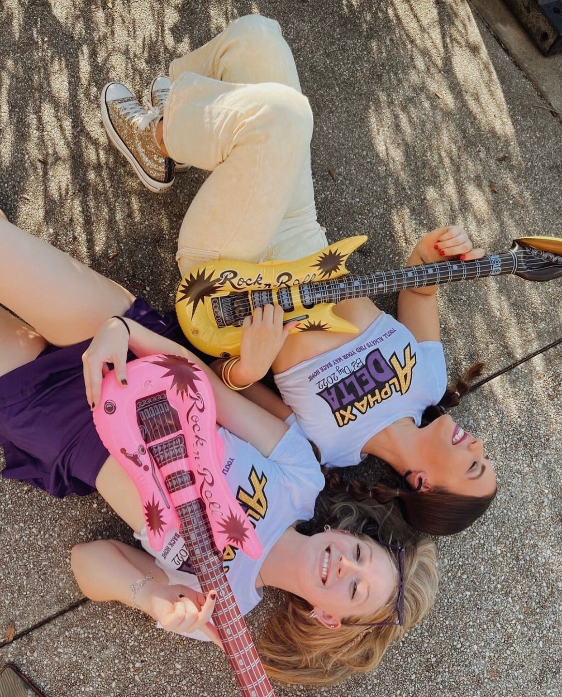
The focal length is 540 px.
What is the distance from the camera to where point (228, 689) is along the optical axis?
2.29 metres

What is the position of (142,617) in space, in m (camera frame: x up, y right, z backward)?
(-1.12, -0.58, -2.27)

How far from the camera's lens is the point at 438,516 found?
213 centimetres

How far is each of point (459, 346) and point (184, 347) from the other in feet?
4.36

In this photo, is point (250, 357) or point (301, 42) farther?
point (301, 42)

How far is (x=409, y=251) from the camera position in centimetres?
262

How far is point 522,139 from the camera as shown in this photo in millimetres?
2770

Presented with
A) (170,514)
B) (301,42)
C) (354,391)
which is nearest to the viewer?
(170,514)

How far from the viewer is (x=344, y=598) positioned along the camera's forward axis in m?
1.83

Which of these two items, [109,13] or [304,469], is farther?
[109,13]

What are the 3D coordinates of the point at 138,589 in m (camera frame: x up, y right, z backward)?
(-0.84, -0.50, -1.90)

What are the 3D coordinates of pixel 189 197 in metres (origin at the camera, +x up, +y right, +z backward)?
(0.69, -0.42, -2.48)

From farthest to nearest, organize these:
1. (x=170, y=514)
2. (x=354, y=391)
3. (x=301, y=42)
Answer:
(x=301, y=42)
(x=354, y=391)
(x=170, y=514)

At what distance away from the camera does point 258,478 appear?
197cm

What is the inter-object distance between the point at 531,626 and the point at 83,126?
118 inches

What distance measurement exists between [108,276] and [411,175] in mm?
1520

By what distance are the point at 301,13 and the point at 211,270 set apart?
156 centimetres

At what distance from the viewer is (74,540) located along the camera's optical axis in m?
2.26

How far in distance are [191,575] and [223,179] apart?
4.76 feet

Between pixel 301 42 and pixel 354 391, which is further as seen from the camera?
pixel 301 42

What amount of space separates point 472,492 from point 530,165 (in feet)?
5.63

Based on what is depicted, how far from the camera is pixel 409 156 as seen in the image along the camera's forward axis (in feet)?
8.77

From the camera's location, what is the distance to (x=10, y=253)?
5.90ft
